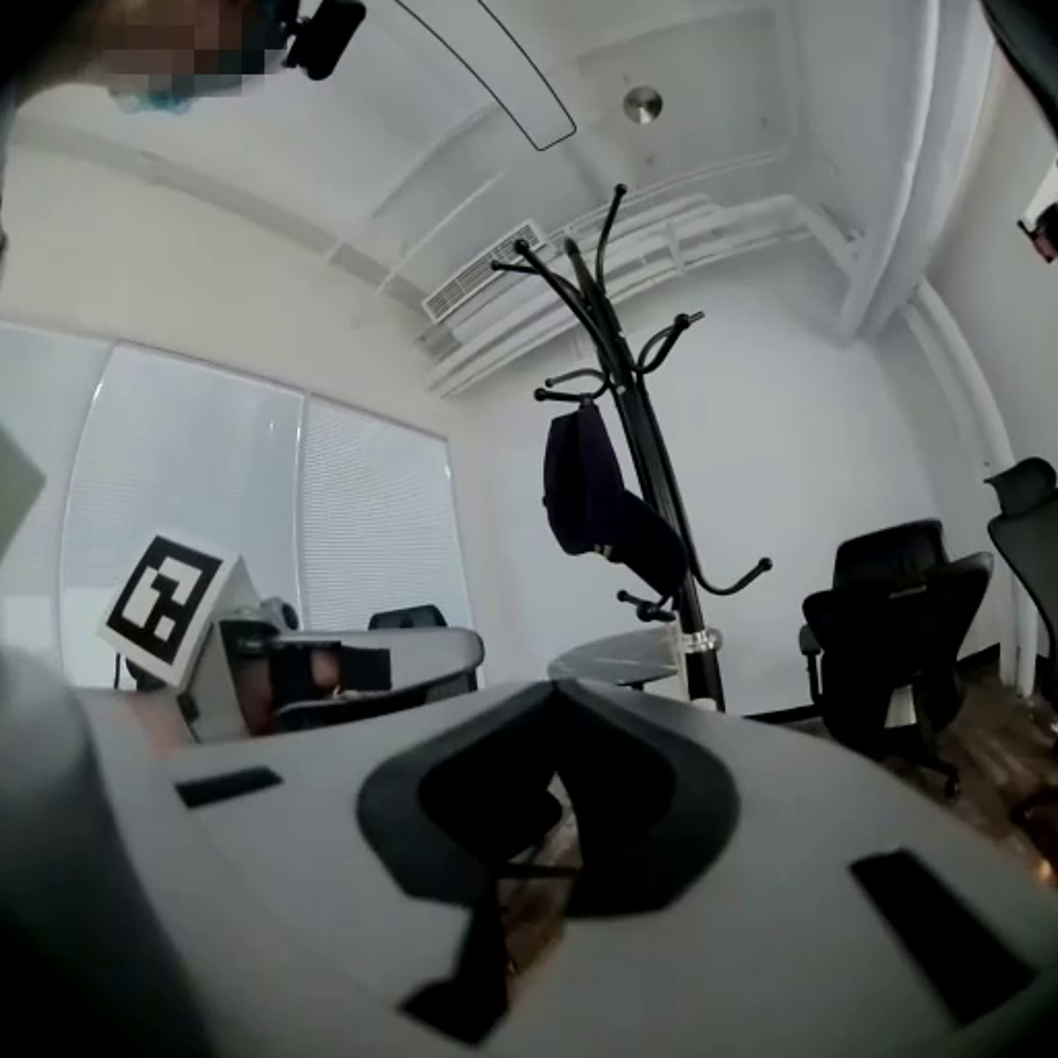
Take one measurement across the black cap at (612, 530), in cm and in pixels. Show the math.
Real size ≈ 24.8 cm
Edge pixels: (549, 431), (648, 586)
Size in the image = sqrt((648 - 549)^2 + (586 - 431)^2) = 184 px
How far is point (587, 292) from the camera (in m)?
0.478
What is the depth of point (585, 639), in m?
1.969
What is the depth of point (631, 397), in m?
0.431
